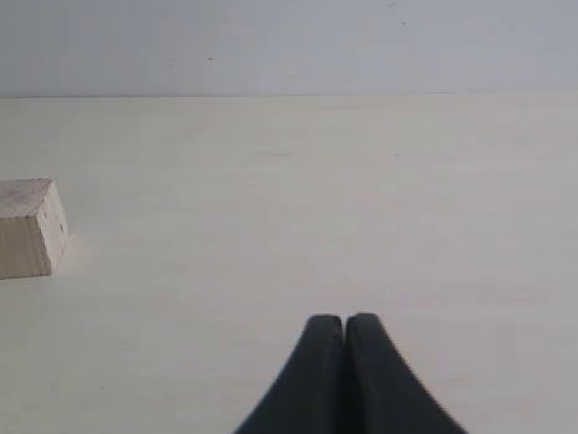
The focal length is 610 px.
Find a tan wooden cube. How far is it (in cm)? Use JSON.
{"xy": [14, 230], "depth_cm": 40.4}
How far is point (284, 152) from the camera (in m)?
0.57
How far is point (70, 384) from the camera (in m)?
0.34
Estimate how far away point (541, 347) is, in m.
0.36
